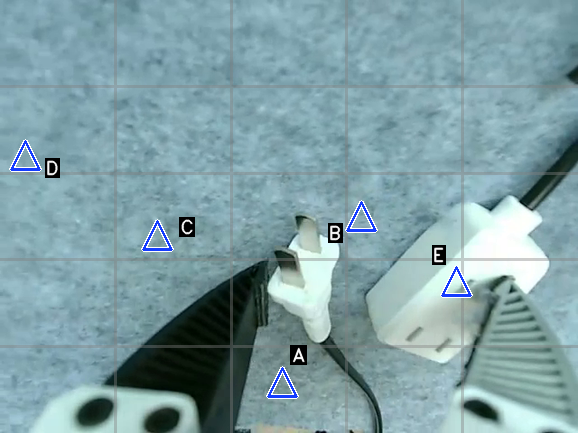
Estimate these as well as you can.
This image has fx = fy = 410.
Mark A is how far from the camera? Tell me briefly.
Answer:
15.8 centimeters.
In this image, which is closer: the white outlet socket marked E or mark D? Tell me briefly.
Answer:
Looks like mark D.
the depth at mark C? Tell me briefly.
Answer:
9.8 centimeters from the camera.
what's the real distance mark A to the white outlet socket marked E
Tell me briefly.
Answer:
roughly 8.3 centimeters
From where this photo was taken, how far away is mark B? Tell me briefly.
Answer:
9.3 centimeters or so.
